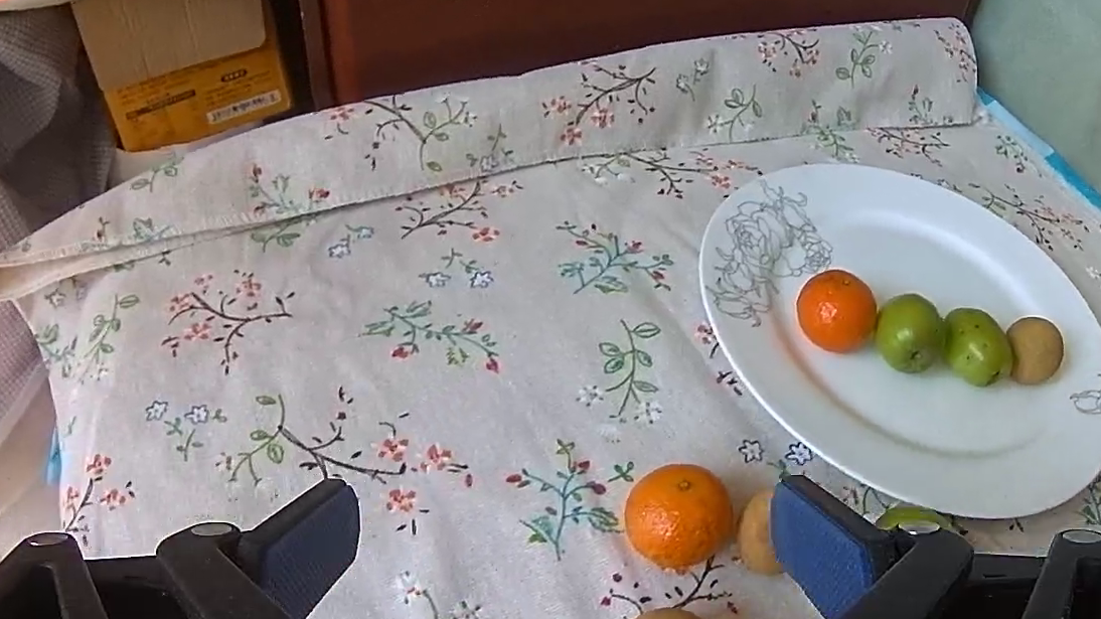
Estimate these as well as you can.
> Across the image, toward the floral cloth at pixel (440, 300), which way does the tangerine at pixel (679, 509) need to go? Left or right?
left
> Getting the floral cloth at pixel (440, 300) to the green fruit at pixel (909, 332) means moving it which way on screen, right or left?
right
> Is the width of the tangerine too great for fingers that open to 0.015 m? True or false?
True
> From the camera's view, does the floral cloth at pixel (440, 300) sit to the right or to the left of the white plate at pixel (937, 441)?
left
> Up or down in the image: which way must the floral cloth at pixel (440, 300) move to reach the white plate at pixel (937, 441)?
down
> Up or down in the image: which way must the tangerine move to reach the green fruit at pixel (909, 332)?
up
